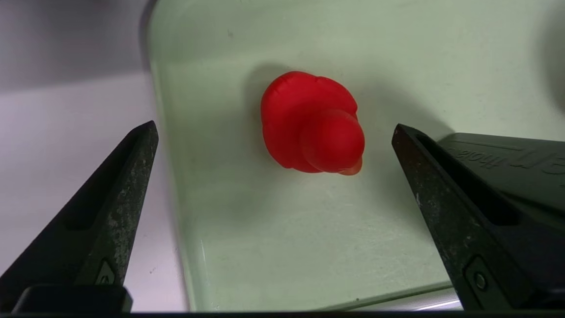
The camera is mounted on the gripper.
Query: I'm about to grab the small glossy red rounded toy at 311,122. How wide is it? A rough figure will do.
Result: 0.04 m, roughly.
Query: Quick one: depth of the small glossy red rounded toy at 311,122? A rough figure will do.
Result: I'd say 0.13 m.
